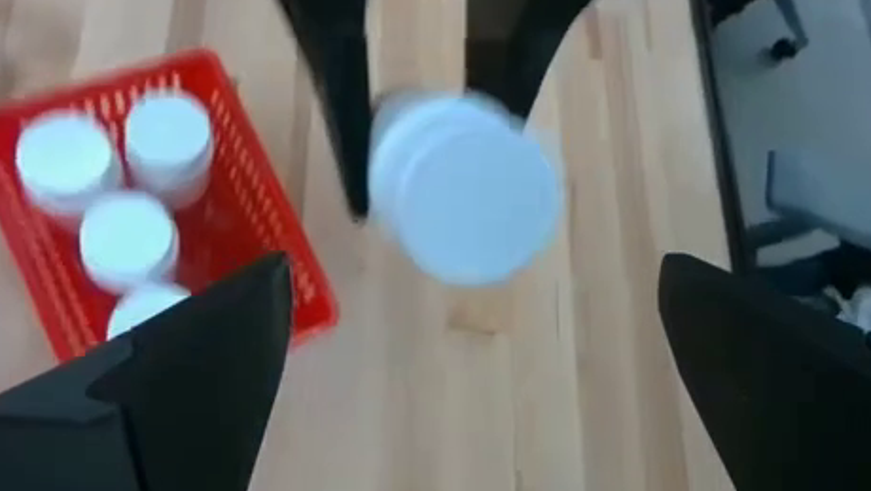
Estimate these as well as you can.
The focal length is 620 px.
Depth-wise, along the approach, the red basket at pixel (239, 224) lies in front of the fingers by 21.0 cm.
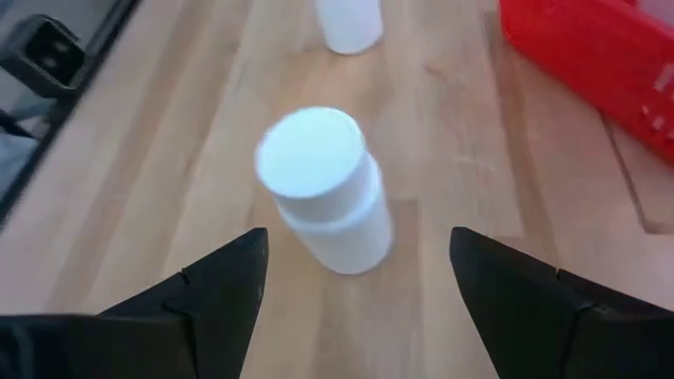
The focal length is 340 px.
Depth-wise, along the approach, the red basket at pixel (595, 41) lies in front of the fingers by 5.8 cm.
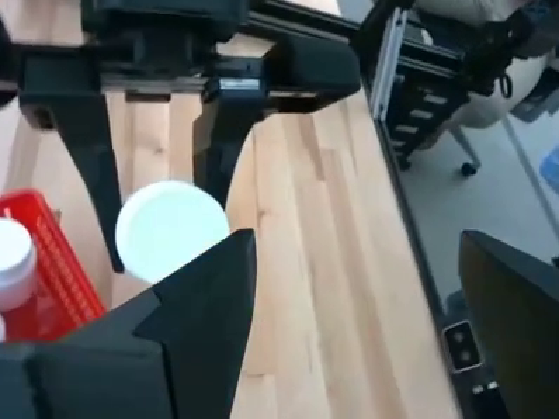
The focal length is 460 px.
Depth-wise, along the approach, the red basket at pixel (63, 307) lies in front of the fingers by 18.2 cm.
